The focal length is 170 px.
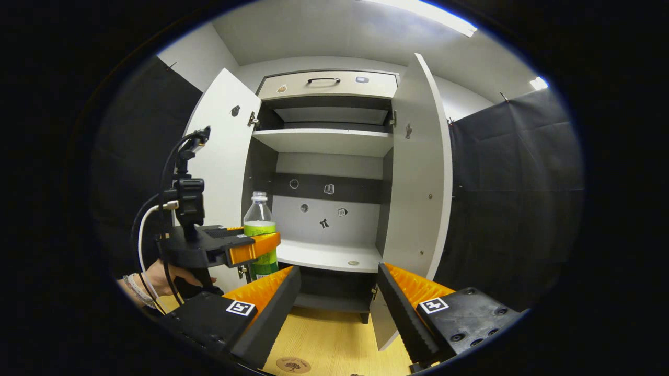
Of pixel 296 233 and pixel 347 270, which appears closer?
pixel 347 270

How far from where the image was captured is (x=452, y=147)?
1.019 meters

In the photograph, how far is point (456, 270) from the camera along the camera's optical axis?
2.490 ft

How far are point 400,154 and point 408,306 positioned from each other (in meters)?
0.393

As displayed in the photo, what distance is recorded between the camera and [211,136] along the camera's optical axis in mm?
307

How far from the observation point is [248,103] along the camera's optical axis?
1.358 feet

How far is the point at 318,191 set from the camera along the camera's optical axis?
0.704 m

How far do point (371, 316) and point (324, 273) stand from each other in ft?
1.190

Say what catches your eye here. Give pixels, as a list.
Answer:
- round coaster (292,364)
- wooden table (334,342)

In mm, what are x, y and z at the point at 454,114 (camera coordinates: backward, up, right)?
(-1042, 791, 1054)

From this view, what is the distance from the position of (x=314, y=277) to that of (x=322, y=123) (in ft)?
2.727

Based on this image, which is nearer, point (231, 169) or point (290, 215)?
point (231, 169)

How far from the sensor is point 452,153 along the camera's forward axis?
1.015 metres

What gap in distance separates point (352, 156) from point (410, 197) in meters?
0.439

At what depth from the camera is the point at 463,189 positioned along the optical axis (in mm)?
891

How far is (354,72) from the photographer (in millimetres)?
466

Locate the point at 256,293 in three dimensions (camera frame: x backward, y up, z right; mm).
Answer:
(-86, -80, -56)

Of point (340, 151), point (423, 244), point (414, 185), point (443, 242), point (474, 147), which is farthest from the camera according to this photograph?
point (474, 147)
